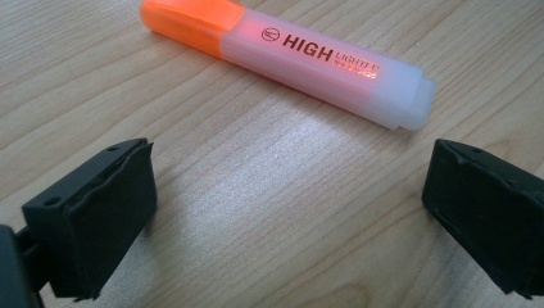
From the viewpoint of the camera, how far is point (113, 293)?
84 millimetres

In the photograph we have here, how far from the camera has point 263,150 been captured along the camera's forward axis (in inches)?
4.04

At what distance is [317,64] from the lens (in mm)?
101

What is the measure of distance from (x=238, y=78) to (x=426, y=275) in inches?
3.84

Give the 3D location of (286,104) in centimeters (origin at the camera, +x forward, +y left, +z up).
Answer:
(11.1, -0.6, 1.9)

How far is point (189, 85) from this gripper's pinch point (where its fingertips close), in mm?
56

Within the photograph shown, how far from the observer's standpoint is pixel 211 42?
0.364ft

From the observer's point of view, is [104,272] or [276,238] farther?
[276,238]

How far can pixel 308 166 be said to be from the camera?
10.1 centimetres

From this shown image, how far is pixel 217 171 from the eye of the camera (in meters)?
0.10

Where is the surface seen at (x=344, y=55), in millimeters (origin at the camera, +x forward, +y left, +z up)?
(102, -27, 36)

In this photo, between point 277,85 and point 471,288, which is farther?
point 277,85

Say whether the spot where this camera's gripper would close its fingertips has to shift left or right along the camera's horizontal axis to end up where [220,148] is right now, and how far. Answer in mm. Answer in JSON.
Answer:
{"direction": "left", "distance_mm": 29}

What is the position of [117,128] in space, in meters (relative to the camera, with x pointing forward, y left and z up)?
(0.106, 0.059, 0.009)

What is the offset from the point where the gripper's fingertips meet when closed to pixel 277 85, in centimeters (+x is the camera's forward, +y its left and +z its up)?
(0.2, 0.8, 3.5)

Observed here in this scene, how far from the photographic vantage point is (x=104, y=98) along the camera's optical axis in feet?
0.36

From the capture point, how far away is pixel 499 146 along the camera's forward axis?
104 millimetres

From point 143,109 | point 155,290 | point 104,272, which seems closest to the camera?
point 104,272

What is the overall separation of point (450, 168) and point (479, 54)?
0.265 feet

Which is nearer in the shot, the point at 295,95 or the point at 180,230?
the point at 180,230

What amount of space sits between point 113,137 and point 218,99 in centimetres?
4.2

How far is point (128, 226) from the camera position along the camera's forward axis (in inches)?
2.80

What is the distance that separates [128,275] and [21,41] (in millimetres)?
115

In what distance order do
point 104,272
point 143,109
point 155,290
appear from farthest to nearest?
1. point 143,109
2. point 155,290
3. point 104,272

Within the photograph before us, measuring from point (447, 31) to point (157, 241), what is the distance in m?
0.15

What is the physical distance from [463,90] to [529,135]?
2.9cm

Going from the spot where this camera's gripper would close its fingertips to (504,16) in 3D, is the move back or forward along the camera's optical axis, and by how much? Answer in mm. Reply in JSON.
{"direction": "forward", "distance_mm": 19}
